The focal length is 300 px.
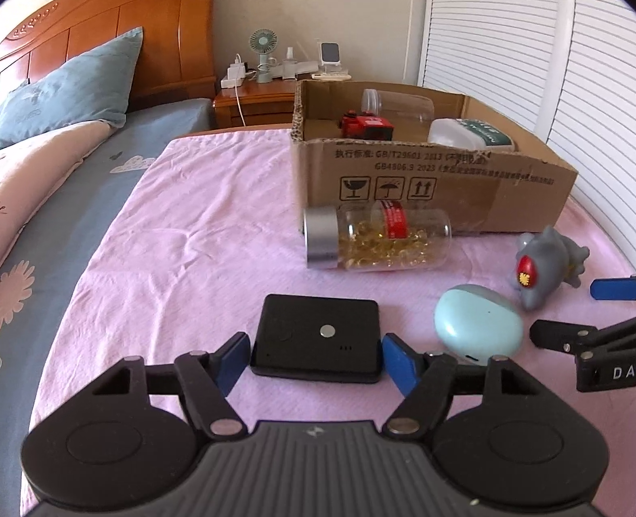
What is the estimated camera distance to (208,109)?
0.805 m

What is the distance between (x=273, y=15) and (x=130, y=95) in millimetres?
619

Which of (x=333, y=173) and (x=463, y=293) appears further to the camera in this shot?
(x=333, y=173)

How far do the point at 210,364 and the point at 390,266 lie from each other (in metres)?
0.128

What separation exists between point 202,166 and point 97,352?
0.768 ft

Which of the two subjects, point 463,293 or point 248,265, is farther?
point 248,265

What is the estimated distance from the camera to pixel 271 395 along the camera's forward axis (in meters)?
0.140

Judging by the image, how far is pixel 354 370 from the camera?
140 millimetres

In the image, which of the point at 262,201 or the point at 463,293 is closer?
the point at 463,293

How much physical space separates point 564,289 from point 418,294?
0.142 metres

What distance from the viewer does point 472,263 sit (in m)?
0.209

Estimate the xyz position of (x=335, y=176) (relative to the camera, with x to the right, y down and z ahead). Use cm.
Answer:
(1.1, -5.2, 18.7)

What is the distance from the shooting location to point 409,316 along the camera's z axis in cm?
17.5

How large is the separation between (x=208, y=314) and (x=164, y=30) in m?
1.083

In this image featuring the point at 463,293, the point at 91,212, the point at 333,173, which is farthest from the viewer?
the point at 91,212

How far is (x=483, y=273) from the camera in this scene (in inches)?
7.93

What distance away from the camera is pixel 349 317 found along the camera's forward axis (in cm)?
16.3

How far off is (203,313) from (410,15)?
54.04 inches

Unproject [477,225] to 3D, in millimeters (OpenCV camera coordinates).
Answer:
(131, -28, 223)

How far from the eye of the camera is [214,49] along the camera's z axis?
91.4cm

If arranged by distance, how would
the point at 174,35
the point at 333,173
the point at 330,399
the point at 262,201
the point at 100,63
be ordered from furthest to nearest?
the point at 174,35
the point at 100,63
the point at 262,201
the point at 333,173
the point at 330,399

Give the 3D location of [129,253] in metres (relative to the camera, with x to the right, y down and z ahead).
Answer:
(-0.154, -0.005, 0.213)

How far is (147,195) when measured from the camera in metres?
0.275
